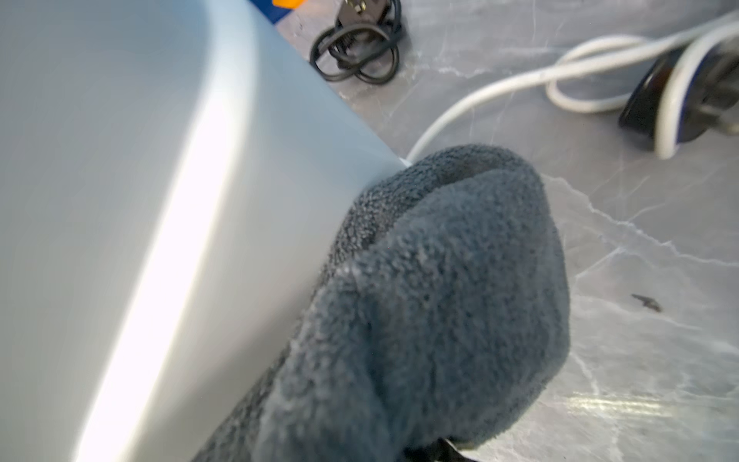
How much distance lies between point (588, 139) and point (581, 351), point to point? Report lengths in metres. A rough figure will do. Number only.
0.13
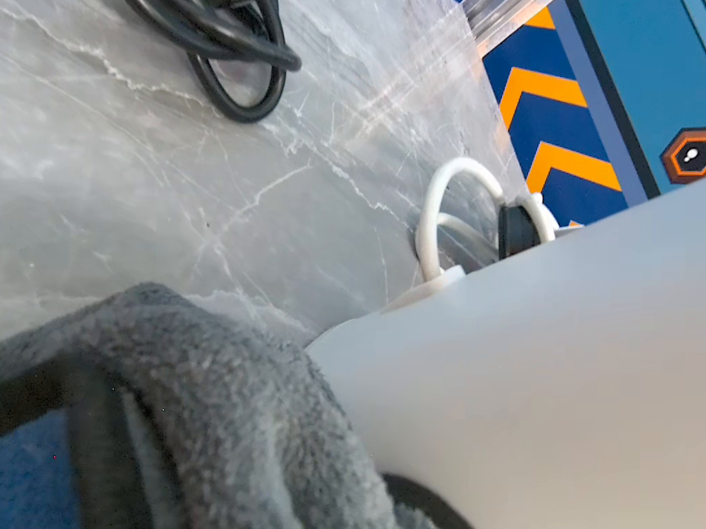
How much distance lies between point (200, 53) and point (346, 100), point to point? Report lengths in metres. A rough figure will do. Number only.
0.11
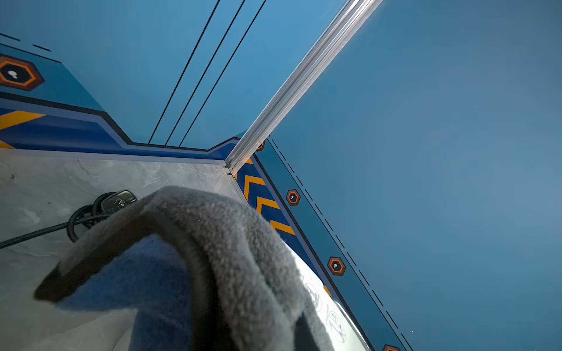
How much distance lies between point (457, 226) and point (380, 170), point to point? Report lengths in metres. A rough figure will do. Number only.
0.17
